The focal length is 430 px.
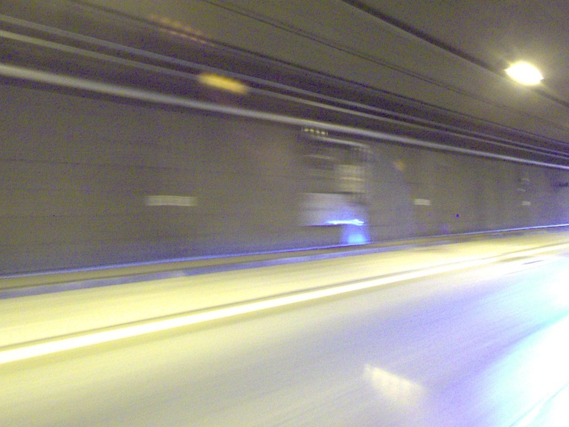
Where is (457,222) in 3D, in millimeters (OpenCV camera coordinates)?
(7162, 361, 17636)

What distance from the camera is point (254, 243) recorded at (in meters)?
10.8

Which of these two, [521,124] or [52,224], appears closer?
[52,224]

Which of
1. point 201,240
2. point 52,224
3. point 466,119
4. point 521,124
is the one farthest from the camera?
point 521,124

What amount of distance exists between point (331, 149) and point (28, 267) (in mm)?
8328

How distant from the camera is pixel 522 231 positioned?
19182 millimetres

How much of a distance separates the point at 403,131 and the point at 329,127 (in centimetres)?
424

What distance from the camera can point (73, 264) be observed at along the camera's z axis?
26.2 feet

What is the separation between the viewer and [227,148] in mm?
10299

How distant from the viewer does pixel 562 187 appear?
83.8ft

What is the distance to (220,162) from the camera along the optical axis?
1015 centimetres

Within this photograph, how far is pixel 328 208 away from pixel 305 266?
3.45 metres

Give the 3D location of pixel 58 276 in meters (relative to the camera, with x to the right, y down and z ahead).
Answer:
(-3.99, 1.07, 7.50)

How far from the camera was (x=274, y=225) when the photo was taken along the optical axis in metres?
11.2

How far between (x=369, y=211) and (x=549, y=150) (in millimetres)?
15741

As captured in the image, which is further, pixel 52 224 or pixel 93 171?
pixel 93 171

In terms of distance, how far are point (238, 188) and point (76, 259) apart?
13.1ft

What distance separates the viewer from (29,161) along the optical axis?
749 centimetres

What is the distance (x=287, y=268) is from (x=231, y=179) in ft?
8.63

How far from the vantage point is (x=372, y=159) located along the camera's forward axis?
13955mm

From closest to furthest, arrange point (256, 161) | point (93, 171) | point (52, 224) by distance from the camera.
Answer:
point (52, 224), point (93, 171), point (256, 161)

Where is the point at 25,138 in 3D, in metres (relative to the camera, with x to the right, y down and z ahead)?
(-4.57, -1.29, 7.45)

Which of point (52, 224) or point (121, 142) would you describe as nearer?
point (52, 224)
